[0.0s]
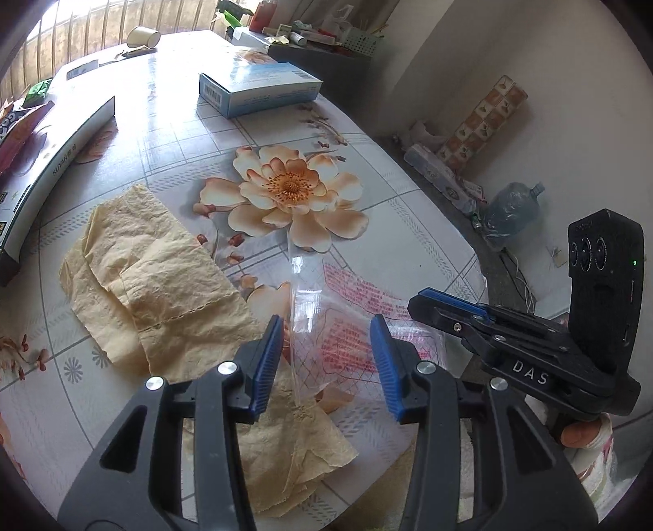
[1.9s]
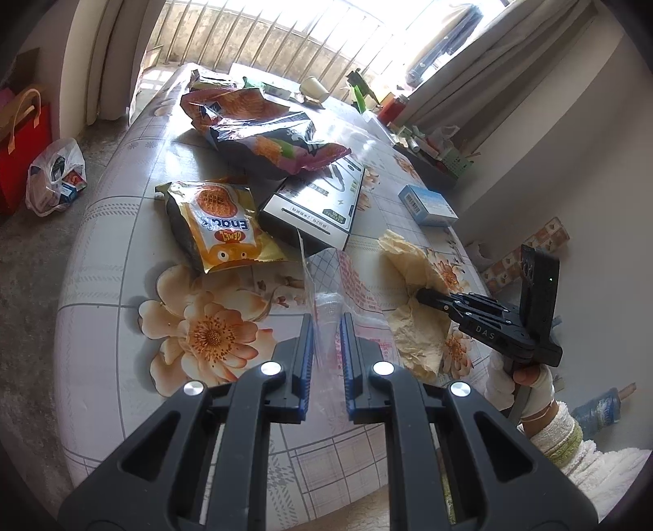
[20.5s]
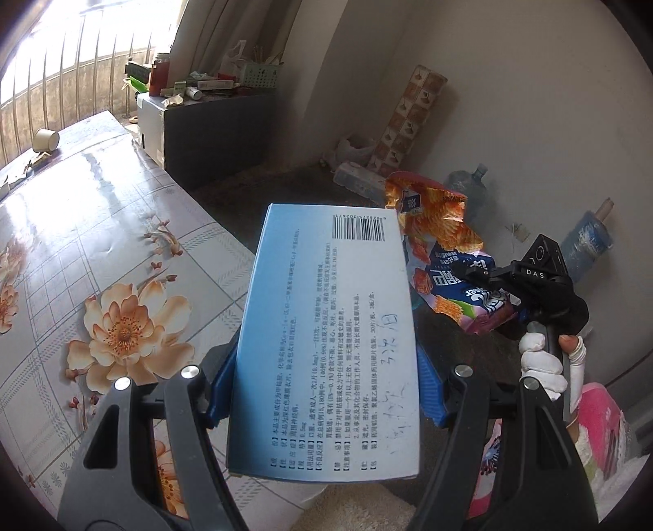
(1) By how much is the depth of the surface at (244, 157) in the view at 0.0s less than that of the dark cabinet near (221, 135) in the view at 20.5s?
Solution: 70.9 cm
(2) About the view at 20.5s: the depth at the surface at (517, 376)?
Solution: 87.1 cm
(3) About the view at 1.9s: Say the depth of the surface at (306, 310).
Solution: 20.2 cm
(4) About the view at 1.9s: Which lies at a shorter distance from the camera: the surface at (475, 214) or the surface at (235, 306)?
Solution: the surface at (235, 306)
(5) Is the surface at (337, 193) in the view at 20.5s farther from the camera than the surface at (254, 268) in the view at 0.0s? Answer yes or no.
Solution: yes
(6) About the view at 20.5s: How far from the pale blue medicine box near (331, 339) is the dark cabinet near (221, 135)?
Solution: 107.9 cm
